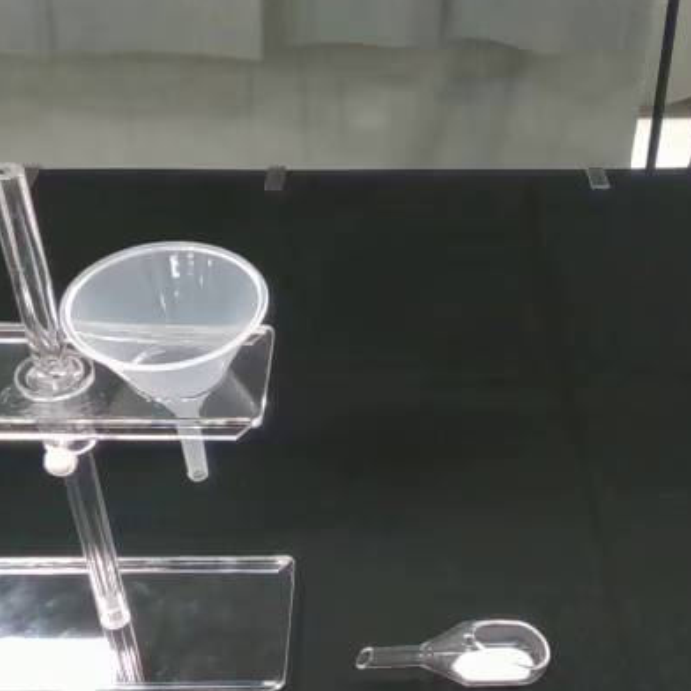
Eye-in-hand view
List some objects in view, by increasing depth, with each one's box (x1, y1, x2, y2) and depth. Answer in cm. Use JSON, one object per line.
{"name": "clear plastic funnel", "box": [60, 241, 268, 481], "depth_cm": 51.2}
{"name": "clear glass scoop", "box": [356, 620, 550, 687], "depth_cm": 60.3}

